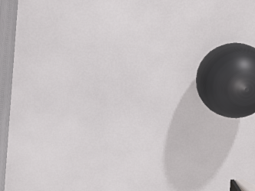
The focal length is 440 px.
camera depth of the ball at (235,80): 201 millimetres
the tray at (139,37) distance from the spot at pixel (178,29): 21 millimetres
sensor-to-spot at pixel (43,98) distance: 234 millimetres
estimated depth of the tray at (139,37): 229 millimetres
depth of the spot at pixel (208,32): 231 millimetres
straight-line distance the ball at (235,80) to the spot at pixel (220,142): 58 millimetres
